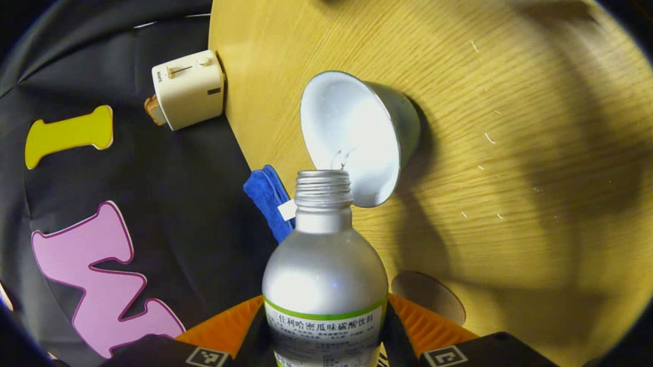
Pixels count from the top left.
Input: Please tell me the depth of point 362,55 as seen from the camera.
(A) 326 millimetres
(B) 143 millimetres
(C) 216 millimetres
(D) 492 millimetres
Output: B
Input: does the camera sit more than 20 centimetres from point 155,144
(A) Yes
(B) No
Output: A
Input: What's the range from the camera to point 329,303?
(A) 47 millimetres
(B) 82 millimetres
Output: B
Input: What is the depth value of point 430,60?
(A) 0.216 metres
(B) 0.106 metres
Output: B
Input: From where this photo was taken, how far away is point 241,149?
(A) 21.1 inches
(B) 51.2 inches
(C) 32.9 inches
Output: A
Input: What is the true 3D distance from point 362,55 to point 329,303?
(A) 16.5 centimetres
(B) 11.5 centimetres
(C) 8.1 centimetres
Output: A
